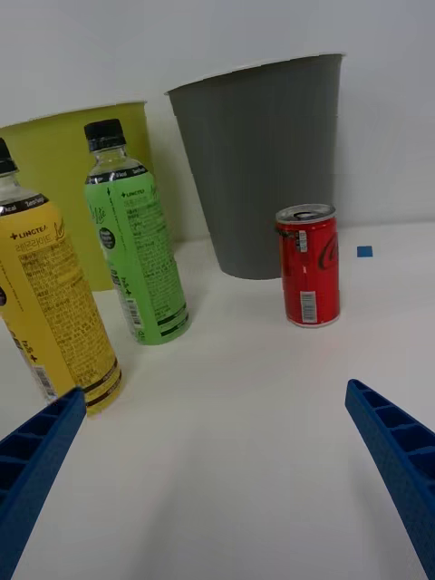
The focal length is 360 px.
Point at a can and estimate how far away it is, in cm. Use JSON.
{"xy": [309, 264], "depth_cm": 30.4}
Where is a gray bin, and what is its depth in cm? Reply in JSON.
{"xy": [262, 162], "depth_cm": 37.6}
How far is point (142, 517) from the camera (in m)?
0.20
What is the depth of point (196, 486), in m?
0.21
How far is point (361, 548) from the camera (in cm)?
16.8
